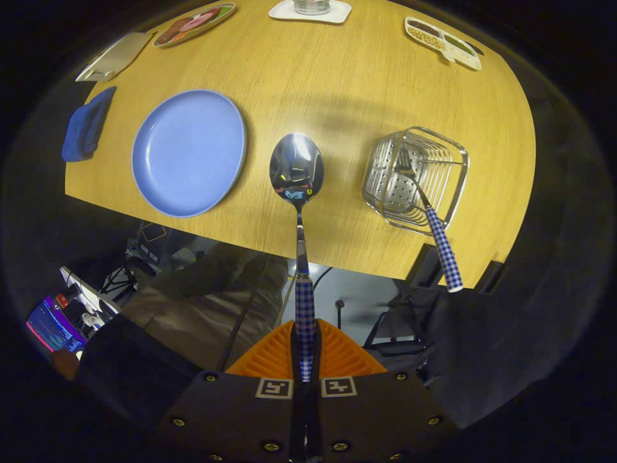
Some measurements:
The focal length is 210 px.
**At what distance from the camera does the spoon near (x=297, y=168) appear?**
about 6.2 inches

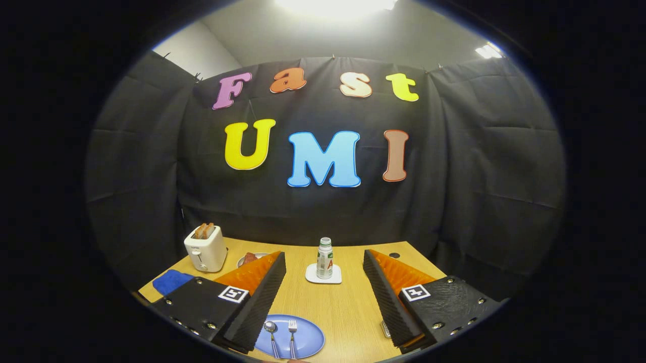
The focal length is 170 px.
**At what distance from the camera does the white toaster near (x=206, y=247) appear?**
about 17.0 inches

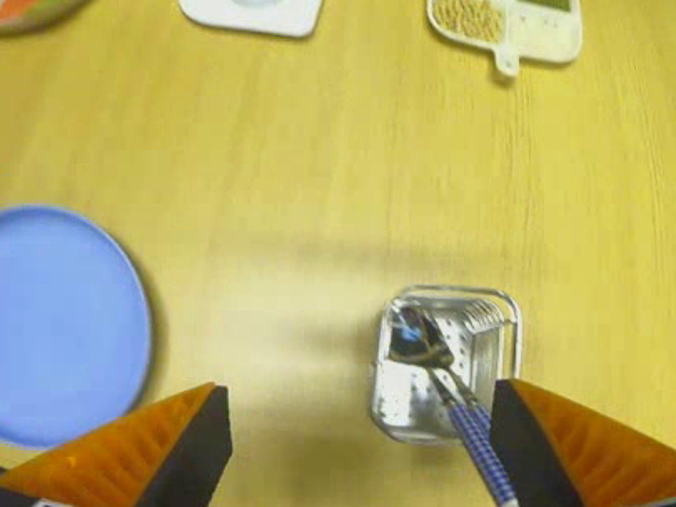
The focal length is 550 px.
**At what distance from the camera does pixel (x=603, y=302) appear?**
about 16.0 inches

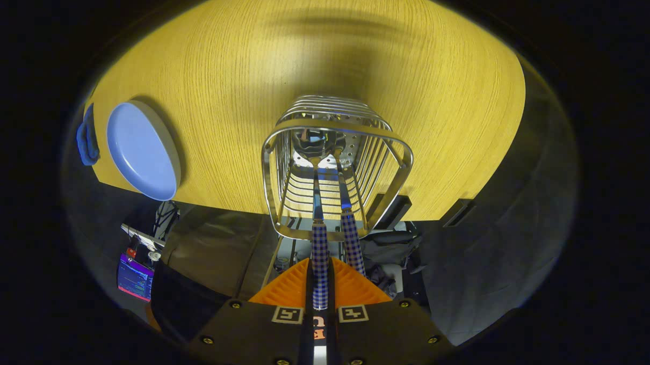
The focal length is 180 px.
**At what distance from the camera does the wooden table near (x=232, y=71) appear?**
about 5.1 inches

